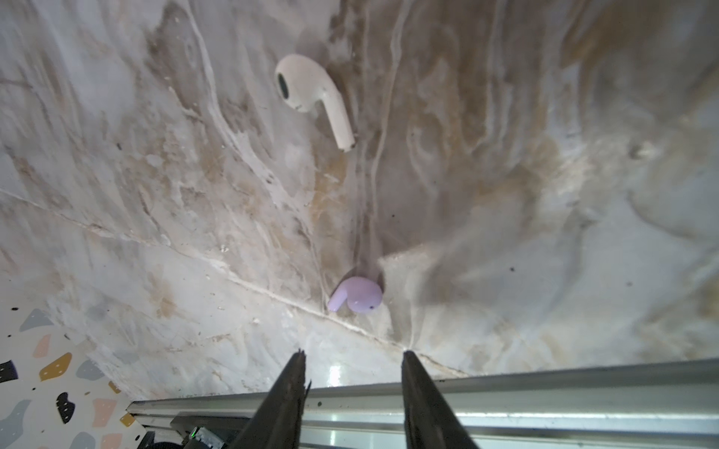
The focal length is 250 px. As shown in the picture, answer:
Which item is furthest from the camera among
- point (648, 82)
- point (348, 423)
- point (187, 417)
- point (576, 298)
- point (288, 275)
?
point (187, 417)

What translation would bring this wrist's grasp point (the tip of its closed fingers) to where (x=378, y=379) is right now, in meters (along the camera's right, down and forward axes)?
(0.015, 0.035, 0.051)

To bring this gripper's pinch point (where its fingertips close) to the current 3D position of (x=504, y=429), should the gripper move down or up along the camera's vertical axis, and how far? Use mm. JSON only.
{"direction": "down", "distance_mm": 47}

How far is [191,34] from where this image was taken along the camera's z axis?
0.10 m

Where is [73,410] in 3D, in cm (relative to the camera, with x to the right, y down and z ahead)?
(-47.2, 29.6, 42.3)

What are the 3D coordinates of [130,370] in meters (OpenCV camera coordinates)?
(-0.303, 0.188, 0.340)

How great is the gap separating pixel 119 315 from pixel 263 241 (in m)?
0.25

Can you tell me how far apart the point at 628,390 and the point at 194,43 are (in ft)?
0.69

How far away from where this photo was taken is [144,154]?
137 millimetres

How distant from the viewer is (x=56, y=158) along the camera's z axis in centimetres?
17.4

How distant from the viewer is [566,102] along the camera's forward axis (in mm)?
66

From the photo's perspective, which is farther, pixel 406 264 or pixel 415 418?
pixel 406 264

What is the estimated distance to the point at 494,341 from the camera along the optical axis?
0.10 metres

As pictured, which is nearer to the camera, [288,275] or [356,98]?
[356,98]

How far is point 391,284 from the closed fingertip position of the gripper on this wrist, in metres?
0.04

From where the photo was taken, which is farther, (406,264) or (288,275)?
(288,275)

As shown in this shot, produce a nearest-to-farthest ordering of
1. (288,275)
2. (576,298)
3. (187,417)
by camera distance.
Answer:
(576,298) < (288,275) < (187,417)

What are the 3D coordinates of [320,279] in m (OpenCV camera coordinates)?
(-0.017, 0.027, 0.128)

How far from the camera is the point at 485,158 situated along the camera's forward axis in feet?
0.26

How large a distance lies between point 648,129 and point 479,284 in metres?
0.06

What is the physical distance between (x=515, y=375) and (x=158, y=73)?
203 mm

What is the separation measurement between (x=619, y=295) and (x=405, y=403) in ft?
0.25

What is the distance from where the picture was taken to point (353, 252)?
113mm

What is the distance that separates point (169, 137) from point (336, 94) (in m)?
0.10

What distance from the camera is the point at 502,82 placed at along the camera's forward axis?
69 mm

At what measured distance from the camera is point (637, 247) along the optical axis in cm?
7.4

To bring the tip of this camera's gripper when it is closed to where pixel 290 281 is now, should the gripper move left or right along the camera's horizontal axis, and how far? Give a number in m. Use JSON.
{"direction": "left", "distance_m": 0.034}
